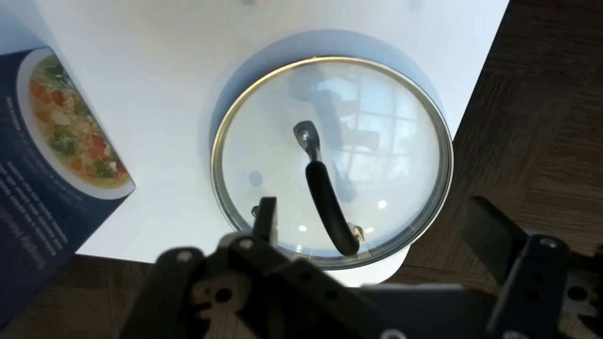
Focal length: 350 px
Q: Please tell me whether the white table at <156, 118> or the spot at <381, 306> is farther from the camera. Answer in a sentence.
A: Of the white table at <156, 118> and the spot at <381, 306>, the more distant from the viewpoint is the white table at <156, 118>.
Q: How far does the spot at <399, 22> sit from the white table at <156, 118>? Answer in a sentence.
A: distance from the white table at <156, 118> to the spot at <399, 22> is roughly 6.4 inches
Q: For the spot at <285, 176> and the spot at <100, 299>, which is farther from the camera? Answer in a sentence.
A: For the spot at <285, 176> versus the spot at <100, 299>, the deeper object is the spot at <100, 299>.
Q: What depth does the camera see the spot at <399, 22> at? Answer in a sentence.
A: Relative to the camera, the spot at <399, 22> sits at a depth of 7.7 inches.
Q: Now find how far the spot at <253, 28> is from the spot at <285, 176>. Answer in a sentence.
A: A straight line from the spot at <285, 176> to the spot at <253, 28> would be 3.8 inches long.
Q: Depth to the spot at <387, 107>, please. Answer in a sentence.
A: The camera sees the spot at <387, 107> at a depth of 8.6 inches.
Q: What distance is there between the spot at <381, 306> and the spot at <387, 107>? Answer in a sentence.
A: The real-world distance between the spot at <381, 306> and the spot at <387, 107> is approximately 6.2 inches.
